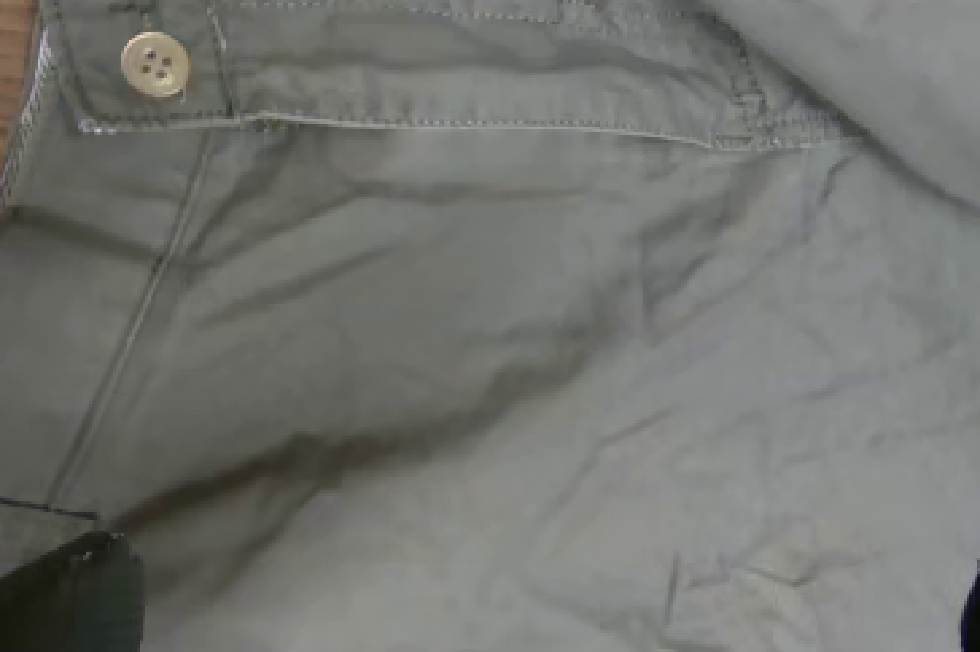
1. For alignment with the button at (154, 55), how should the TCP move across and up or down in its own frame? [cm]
10.3 centimeters left, then 2.5 centimeters up
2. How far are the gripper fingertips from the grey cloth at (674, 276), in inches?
approximately 7.2 inches
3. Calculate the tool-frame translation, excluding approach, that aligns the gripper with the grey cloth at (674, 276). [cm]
3.5 centimeters right, then 4.8 centimeters down
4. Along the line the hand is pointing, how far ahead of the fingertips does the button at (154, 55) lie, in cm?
approximately 15.2 centimeters
